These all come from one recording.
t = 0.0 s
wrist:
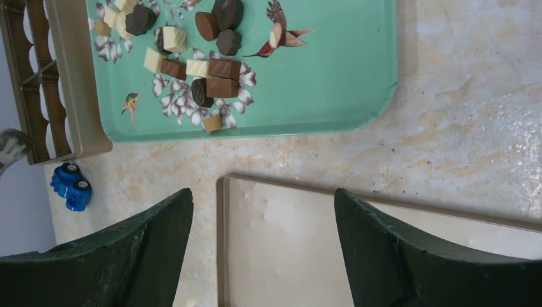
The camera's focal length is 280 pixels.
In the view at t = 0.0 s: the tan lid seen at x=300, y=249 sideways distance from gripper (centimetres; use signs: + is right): +4
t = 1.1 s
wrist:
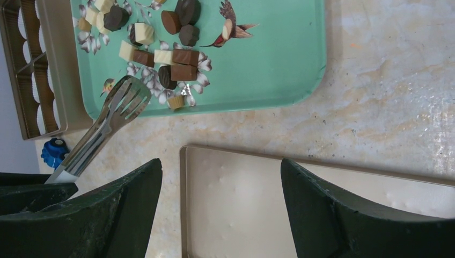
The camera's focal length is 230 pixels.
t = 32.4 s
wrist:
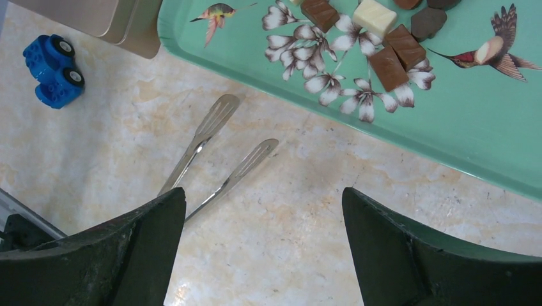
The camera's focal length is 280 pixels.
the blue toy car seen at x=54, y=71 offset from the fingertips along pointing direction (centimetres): 24
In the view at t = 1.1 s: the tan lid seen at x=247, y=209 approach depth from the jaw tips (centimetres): 4
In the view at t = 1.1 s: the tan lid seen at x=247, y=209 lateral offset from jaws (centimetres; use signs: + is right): +3
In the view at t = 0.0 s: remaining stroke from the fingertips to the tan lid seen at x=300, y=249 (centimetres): 4
